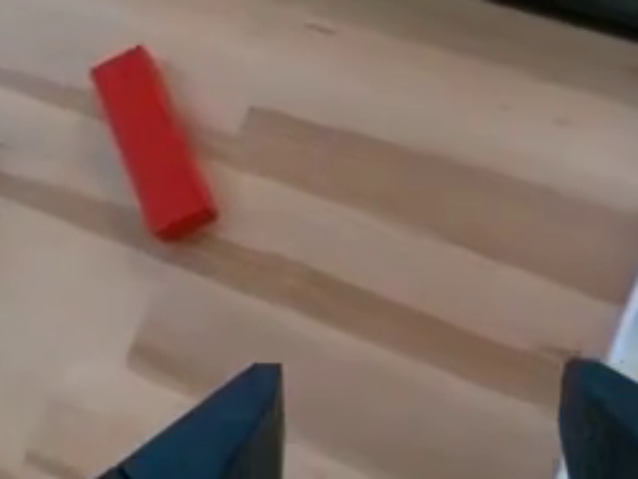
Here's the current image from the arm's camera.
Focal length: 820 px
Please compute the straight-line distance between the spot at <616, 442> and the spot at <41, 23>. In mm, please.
Roughly 338 mm.
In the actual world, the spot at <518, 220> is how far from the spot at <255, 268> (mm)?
Roughly 102 mm.
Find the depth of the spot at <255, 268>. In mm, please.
Roughly 320 mm.
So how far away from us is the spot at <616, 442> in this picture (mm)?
Roughly 85 mm.
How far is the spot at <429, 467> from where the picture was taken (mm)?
Roughly 291 mm.
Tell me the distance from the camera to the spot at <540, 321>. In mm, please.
Roughly 296 mm.
